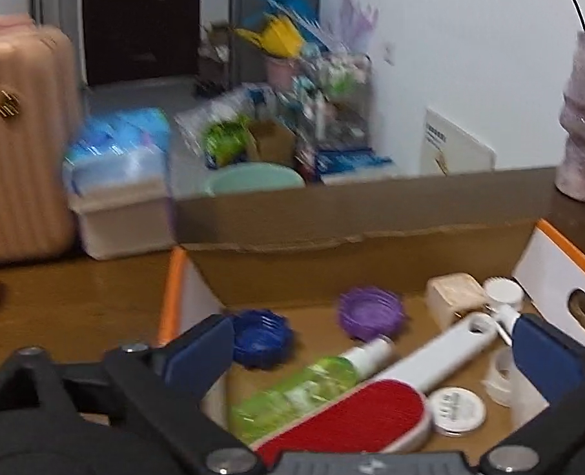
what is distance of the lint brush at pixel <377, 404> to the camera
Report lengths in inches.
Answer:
11.3
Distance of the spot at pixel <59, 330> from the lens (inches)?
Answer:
15.4
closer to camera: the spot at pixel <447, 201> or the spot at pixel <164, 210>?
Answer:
spot at pixel <164, 210>
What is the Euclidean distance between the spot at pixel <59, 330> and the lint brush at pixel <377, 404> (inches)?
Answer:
11.0
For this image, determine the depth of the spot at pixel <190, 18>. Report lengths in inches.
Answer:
163.9
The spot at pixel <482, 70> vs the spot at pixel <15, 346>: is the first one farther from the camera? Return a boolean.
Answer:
true
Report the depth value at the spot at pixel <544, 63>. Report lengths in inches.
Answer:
36.6
